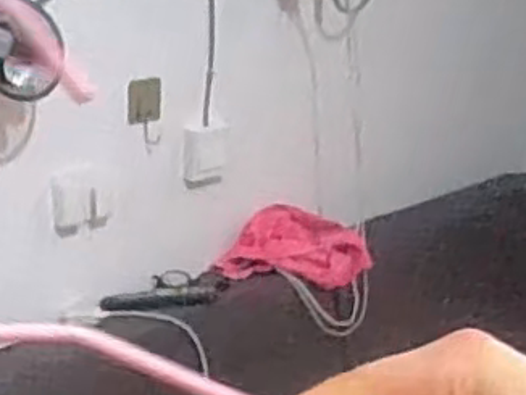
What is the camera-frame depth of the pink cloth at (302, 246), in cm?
176.4
